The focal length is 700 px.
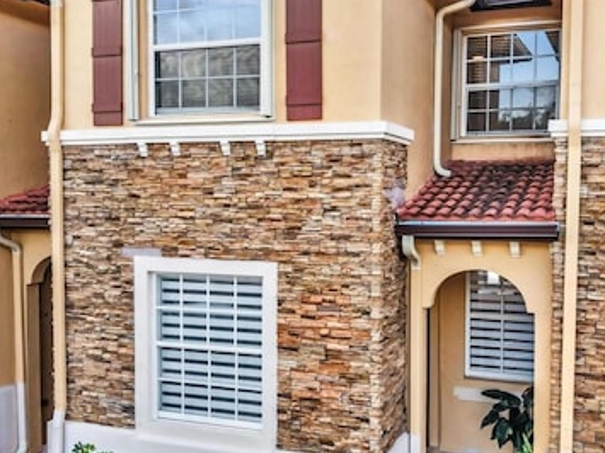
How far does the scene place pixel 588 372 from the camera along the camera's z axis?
25.1 ft

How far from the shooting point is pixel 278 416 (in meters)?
8.51

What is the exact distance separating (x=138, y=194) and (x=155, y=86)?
144 centimetres

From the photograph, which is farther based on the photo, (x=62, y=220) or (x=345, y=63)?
(x=62, y=220)

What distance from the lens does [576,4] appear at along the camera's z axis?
7.47 m

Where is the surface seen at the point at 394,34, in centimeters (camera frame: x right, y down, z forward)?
(111, -230, 841)

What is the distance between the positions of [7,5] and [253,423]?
761 cm

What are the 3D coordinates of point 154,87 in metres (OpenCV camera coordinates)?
(-1.93, -1.81, 9.23)

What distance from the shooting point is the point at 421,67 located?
968 centimetres

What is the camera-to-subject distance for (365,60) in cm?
796

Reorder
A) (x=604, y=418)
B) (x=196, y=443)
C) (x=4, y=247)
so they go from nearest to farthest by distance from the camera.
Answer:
(x=604, y=418) → (x=196, y=443) → (x=4, y=247)

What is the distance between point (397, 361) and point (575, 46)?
4244 millimetres

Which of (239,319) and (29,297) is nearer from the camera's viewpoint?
(239,319)

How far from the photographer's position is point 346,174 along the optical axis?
26.6 ft

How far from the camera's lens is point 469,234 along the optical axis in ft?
26.8

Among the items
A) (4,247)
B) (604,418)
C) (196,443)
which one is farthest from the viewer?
(4,247)

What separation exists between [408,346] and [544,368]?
70.2 inches

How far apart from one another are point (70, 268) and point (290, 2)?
4627mm

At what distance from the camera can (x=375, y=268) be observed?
26.4 feet

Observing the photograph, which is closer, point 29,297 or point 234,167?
point 234,167

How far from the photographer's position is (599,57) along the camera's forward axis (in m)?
7.50

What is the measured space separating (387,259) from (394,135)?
149 cm

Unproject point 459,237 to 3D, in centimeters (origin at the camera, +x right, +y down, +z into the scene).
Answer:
(188, 13, 832)
